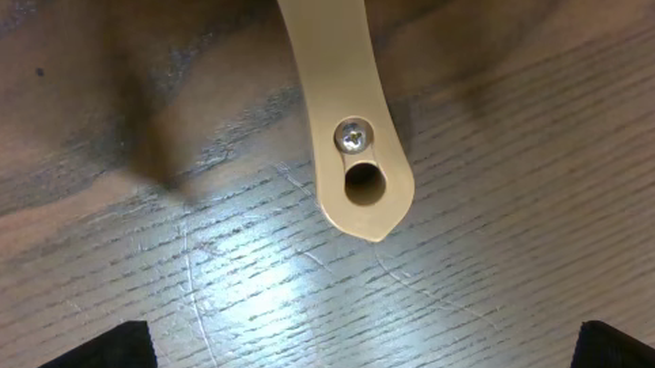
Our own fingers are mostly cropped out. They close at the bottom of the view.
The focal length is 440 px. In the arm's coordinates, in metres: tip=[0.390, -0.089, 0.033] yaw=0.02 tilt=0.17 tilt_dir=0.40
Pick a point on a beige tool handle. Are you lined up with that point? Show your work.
Beige tool handle: at (366, 185)
Where the gripper would land: (337, 259)
Gap right in the picture: about 0.007 m
Gap up in the picture: about 0.029 m
Picture right, in the arm's axes = (cos(yaw), sin(yaw)) = (cos(0.02), sin(0.02)) = (1.000, 0.020)
Picture up, in the arm's axes = (-sin(yaw), cos(yaw)) = (-0.020, 1.000)
Move = gap right * picture right + gap up * picture up = 0.007 * (1.000, 0.020) + 0.029 * (-0.020, 1.000) = (0.006, 0.029) m
New position = tip + move = (0.390, -0.089) + (0.006, 0.029) = (0.396, -0.060) m
Length of the move = sqrt(0.006^2 + 0.029^2) = 0.030 m
Lined up (within 0.02 m)? 0.030 >= 0.02, so no
